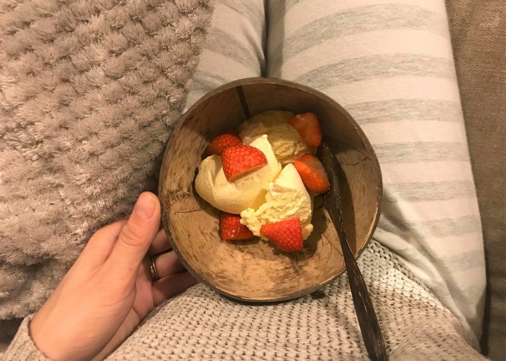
For this image, determine the depth of the coconut shell bowl. In mm, please. Roughly is fine. Answer in JSON. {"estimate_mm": 300}
From where this photo was taken, how far away is the vanilla ice cream scoop at x=239, y=186? In mm, please. Roughly is fine. Answer in JSON. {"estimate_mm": 286}
What's the camera's distance to the sliced strawberry at x=241, y=161? In mm, please. Roughly is fine. Answer in JSON. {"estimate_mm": 274}
Along the viewing direction, how far away is the surface at x=427, y=3? In mm, please. Roughly is fine. Answer in JSON. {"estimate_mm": 319}
camera to the surface at x=68, y=254 distance pls
In mm, please. Roughly is fine. Answer in JSON. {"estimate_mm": 286}
